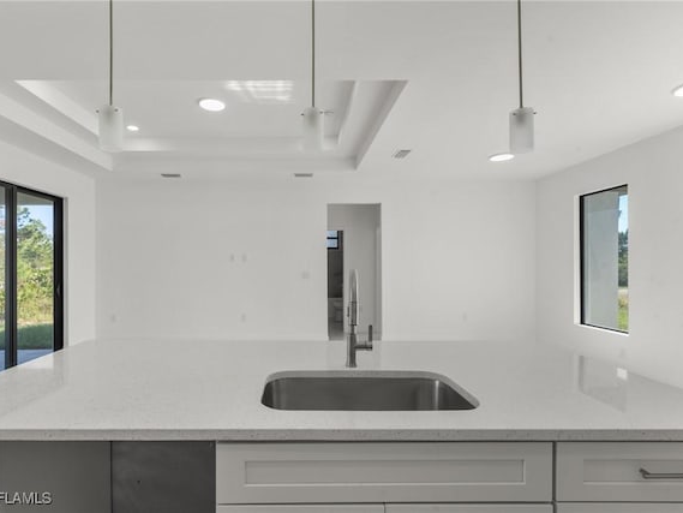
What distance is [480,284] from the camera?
594 cm

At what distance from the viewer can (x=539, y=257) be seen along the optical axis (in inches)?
229

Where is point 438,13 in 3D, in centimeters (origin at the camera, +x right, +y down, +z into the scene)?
(41, -102, 184)

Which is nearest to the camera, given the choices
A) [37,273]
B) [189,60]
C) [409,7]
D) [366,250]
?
[409,7]

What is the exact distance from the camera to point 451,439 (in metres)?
0.96

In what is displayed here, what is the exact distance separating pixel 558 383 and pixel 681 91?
238 cm

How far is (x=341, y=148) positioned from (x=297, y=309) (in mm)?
2323

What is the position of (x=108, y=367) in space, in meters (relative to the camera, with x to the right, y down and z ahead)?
(-0.82, 0.39, 1.58)

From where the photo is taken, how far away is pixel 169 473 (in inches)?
57.2

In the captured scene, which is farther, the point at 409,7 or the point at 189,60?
the point at 189,60

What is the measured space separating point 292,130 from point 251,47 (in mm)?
2400

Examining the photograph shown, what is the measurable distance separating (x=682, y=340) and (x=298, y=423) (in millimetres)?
3713

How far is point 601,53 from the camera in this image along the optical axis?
7.12ft

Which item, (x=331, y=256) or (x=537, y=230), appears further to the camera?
(x=331, y=256)

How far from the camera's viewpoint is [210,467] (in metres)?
1.44

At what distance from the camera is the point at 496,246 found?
593cm

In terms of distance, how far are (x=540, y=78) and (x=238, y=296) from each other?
450 cm

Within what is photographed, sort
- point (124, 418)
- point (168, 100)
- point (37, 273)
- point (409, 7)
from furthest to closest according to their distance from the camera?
point (37, 273) > point (168, 100) > point (409, 7) > point (124, 418)

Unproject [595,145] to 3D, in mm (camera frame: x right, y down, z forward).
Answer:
(2350, -1019, 4009)

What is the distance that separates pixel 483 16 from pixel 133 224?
206 inches

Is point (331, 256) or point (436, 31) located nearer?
point (436, 31)

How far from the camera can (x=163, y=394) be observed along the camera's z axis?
1.23 meters

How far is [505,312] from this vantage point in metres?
5.93
